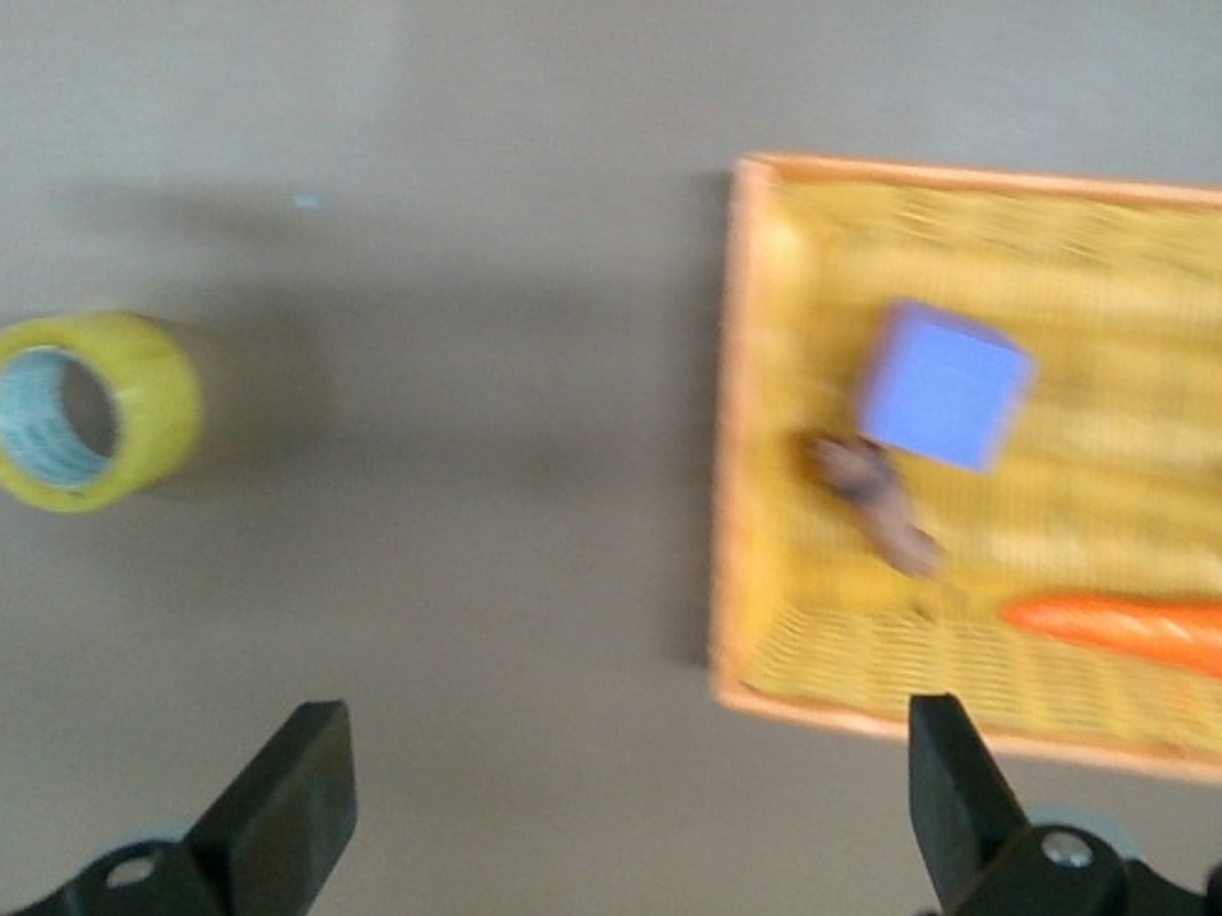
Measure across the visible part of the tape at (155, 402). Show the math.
Physical span ≈ 11.0 cm
Opposite edges: (74, 314), (91, 509)
Apparent span = sqrt((91 - 74)^2 + (509 - 314)^2) = 196 px
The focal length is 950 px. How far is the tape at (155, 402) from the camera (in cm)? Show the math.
Depth = focal length * physical span / apparent span = 950 * 11.0 / 196 = 53.3 cm
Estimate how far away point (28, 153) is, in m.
0.55
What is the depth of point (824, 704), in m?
0.49
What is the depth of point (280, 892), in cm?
12.3
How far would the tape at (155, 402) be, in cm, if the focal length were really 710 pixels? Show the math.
Depth = focal length * physical span / apparent span = 710 * 11.0 / 196 = 39.8 cm
